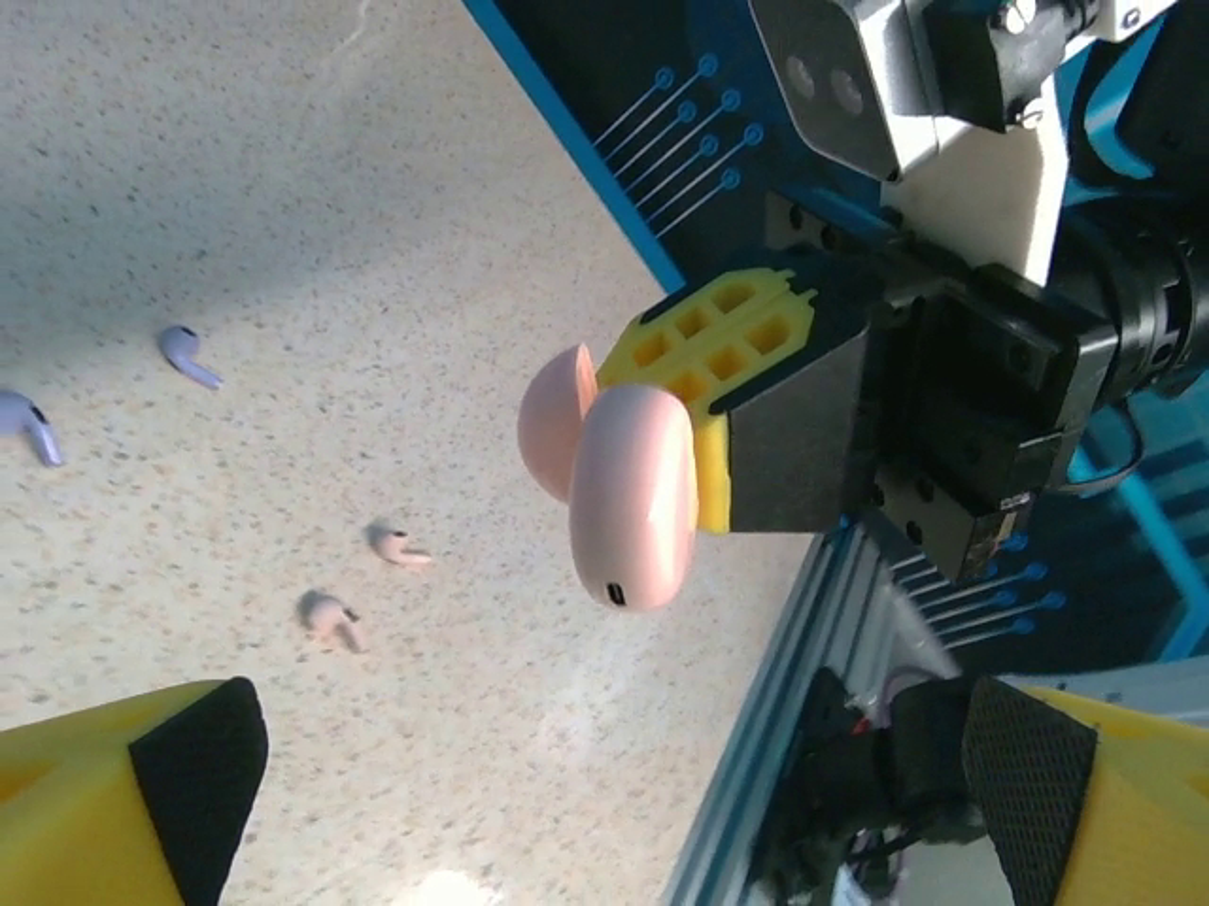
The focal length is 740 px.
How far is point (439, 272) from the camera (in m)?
0.49
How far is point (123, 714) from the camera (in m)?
0.08
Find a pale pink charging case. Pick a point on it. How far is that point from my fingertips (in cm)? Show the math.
Where the fingertips would meet: pixel (614, 721), depth ~ 9.3 cm
Pale pink charging case: pixel (631, 501), depth ~ 13.0 cm
Forward = object depth - fingertip depth = 13.0 - 9.3 = 3.7 cm
Right of the fingertips ~ 0.4 cm
Down from the fingertips ~ -2.6 cm
Straight-line distance = sqrt(forward**2 + right**2 + down**2) = sqrt(3.7**2 + 0.4**2 + (-2.6)**2) = 4.5 cm
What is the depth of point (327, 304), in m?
0.41
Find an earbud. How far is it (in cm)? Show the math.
Location: (178, 340)
Edges: (166, 331), (220, 385)
Size in pixels = sqrt((220 - 166)**2 + (385 - 331)**2) = 76 px
Actual size ~ 3.3 cm
Depth = focal length * actual size / size in pixels = 740 * 3.3 / 76 = 32.1 cm
